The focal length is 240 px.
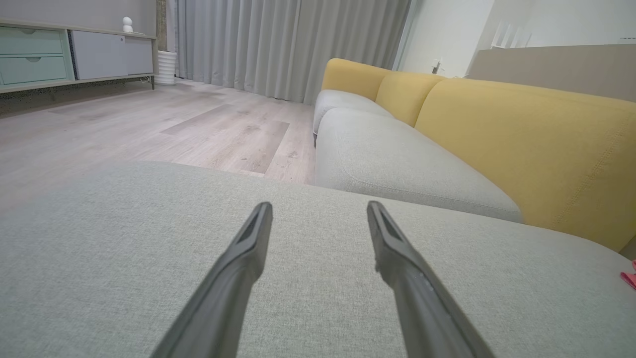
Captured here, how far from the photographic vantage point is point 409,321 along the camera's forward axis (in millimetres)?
66

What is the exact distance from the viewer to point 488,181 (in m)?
0.763

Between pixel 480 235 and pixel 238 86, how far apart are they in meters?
3.711

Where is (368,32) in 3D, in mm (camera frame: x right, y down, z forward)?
(669, -2070, 3164)

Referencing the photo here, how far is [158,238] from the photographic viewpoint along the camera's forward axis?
24.9 cm

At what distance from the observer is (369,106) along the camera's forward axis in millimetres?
1876

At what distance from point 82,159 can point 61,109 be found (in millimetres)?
862

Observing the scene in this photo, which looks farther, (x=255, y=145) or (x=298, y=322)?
(x=255, y=145)

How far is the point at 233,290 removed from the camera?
66 millimetres

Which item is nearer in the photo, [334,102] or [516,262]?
[516,262]

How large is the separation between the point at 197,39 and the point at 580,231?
13.335 ft

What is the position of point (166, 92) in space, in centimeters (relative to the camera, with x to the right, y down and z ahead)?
(-156.0, -99.8, 246.7)

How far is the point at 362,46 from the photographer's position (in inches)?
127.47

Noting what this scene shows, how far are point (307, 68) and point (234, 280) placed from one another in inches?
145.54

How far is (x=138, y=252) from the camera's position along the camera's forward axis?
229mm

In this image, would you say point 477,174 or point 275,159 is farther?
point 275,159

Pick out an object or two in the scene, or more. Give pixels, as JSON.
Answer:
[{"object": "garment", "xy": [629, 278]}]

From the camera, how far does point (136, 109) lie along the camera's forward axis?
5.807 feet
